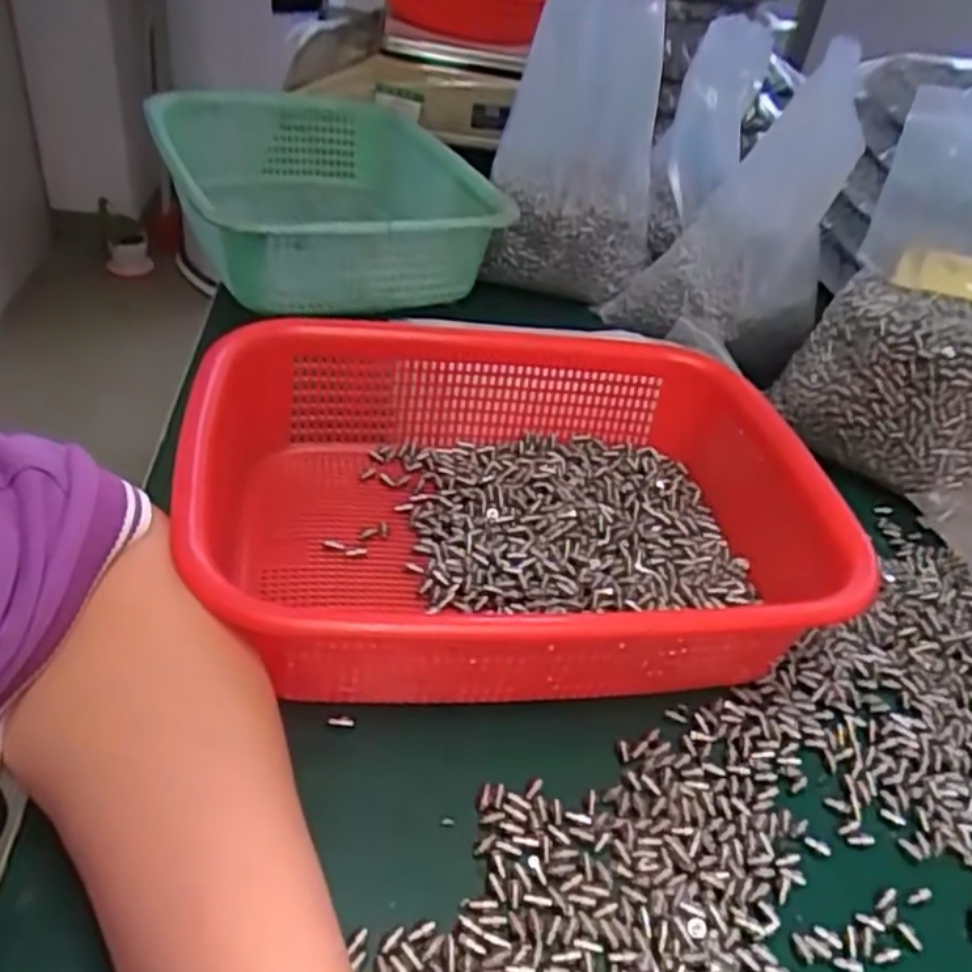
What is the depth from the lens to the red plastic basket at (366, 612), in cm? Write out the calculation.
Edges: (169, 540), (870, 540)
True size parallel to the image plane ≈ 33.4 cm
Size in pixels = 870 - 169 = 701 px
Focal length ≈ 830 px
Depth = focal length × true size / size in pixels = 830 × 33.4 / 701 = 39.5 cm
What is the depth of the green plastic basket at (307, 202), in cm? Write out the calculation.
Edges: (180, 206), (516, 206)
True size parallel to the image plane ≈ 27.0 cm
Size in pixels = 516 - 180 = 336 px
Depth = focal length × true size / size in pixels = 830 × 27.0 / 336 = 66.7 cm
